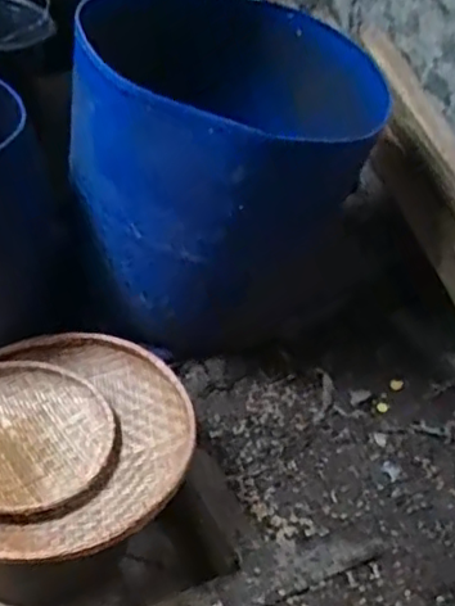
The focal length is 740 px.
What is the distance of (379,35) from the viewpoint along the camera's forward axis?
203.4 cm

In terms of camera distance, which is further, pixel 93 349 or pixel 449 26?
pixel 449 26

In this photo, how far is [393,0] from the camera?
197.7 centimetres

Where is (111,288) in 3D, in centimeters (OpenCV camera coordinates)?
(-26.2, -3.3, 166.3)

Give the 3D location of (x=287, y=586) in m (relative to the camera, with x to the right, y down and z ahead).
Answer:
(0.118, 0.555, 1.419)

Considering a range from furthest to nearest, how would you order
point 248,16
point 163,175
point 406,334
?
point 406,334
point 248,16
point 163,175

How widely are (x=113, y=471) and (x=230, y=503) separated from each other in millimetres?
285

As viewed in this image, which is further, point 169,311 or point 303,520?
point 169,311

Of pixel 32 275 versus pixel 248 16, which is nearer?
pixel 32 275

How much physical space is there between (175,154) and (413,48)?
87.9 cm

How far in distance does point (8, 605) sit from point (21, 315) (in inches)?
24.20

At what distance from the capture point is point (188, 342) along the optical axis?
71.68 inches

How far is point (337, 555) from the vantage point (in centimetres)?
148.7

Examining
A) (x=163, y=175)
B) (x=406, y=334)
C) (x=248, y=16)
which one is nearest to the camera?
(x=163, y=175)

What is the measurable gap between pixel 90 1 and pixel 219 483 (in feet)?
3.35

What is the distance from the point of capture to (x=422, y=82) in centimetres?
197.2

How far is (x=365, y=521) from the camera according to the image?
156.4cm

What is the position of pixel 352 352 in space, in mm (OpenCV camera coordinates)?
(318, 127, 1891)

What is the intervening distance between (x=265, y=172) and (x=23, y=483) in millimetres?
755

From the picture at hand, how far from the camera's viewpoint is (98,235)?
1.60m

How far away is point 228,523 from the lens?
60.06 inches

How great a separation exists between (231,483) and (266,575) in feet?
0.72

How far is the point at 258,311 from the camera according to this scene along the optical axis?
1863mm
